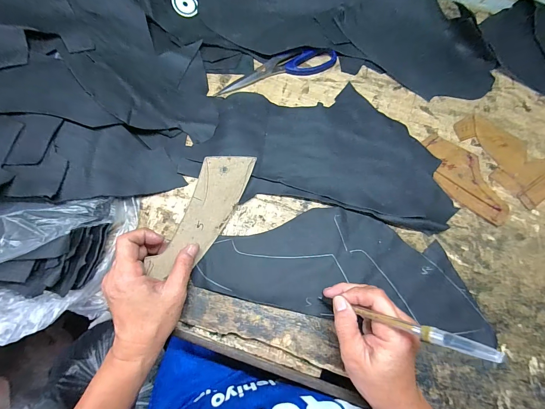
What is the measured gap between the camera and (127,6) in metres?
0.386

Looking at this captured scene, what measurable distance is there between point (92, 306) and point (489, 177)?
0.497 metres

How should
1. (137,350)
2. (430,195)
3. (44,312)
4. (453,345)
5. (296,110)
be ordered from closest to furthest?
(453,345), (137,350), (44,312), (430,195), (296,110)

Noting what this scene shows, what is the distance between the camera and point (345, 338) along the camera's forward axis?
9.85 inches

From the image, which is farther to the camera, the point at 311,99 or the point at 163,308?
the point at 311,99

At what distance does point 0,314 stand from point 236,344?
0.784 ft

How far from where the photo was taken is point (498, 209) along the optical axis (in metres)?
0.352

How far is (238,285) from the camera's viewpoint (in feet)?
1.015

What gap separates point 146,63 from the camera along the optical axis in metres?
0.382

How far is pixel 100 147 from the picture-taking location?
323 mm

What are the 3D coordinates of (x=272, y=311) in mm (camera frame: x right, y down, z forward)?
(0, 115, 306)

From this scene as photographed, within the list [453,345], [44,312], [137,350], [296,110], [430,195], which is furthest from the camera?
[296,110]

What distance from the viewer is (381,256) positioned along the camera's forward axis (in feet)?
1.077

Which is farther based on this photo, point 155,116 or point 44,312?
point 155,116

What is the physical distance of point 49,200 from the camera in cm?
28.5

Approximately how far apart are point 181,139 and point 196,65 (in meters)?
0.123

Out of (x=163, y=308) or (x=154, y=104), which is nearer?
(x=163, y=308)

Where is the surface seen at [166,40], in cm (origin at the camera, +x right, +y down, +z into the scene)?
(-15.2, -23.5, 40.9)

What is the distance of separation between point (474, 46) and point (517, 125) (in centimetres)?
13.5

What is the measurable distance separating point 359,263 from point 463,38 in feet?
1.265

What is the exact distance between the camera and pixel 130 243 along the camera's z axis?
25.7cm

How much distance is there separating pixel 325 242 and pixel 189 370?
0.754ft

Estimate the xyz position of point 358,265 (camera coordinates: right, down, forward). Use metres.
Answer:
(0.098, 0.069, 0.324)
